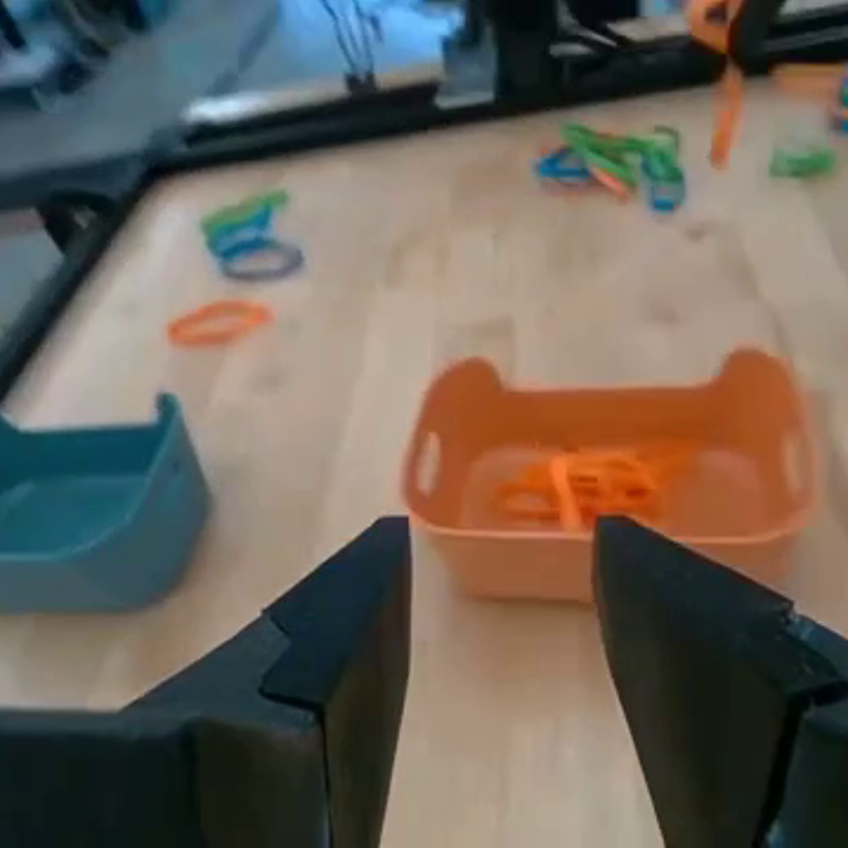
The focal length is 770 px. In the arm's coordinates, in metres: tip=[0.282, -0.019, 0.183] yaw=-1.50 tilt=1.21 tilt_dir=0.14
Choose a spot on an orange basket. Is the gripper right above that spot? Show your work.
Orange basket: at (740, 497)
Spot straight below the gripper: below the picture
Offset right in the picture ~ 0.091 m
Offset up in the picture ~ 0.160 m
Picture right, in the arm's axes = (cos(yaw), sin(yaw)) = (cos(-1.50), sin(-1.50)) = (0.071, -0.997)
Picture up, in the arm's axes = (-sin(yaw), cos(yaw)) = (0.997, 0.071)
Move = offset right * picture right + offset up * picture up = 0.091 * (0.071, -0.997) + 0.160 * (0.997, 0.071) = (0.166, -0.079) m
Goal = tip + move = (0.282, -0.019) + (0.166, -0.079) = (0.448, -0.098) m
Distance to move = sqrt(0.166**2 + (-0.079)**2) = 0.184 m
Lined up (within 0.02 m)? 0.184 >= 0.02, so no
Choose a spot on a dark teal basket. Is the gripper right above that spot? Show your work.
Dark teal basket: at (27, 520)
Spot straight below the gripper: below the picture
Offset right in the picture ~ -0.275 m
Offset up in the picture ~ 0.215 m
Picture right, in the arm's axes = (cos(yaw), sin(yaw)) = (cos(-1.50), sin(-1.50)) = (0.071, -0.997)
Picture up, in the arm's axes = (-sin(yaw), cos(yaw)) = (0.997, 0.071)
Move = offset right * picture right + offset up * picture up = -0.275 * (0.071, -0.997) + 0.215 * (0.997, 0.071) = (0.195, 0.289) m
Goal = tip + move = (0.282, -0.019) + (0.195, 0.289) = (0.477, 0.270) m
Distance to move = sqrt(0.195**2 + 0.289**2) = 0.349 m
Lined up (within 0.02 m)? 0.349 >= 0.02, so no
